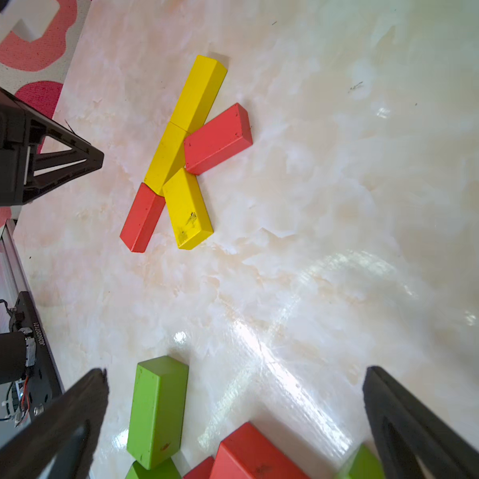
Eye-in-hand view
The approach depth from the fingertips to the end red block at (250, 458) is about 2 centimeters.
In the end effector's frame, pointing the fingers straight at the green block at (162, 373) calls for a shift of 5 centimeters to the left and 9 centimeters down.
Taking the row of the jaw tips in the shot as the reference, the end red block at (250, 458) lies below it.
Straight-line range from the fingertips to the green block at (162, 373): 13 centimeters.
